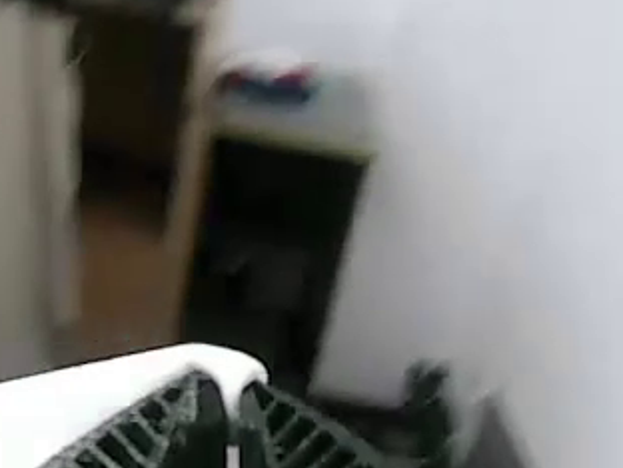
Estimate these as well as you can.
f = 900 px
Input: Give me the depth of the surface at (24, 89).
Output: 2.6 feet
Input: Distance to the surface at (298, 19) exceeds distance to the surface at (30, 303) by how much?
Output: 2.2 feet
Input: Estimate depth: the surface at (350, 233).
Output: 4.8 feet
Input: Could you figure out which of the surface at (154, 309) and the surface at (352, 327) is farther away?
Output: The surface at (352, 327)
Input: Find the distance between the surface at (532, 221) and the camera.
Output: 4.3 feet
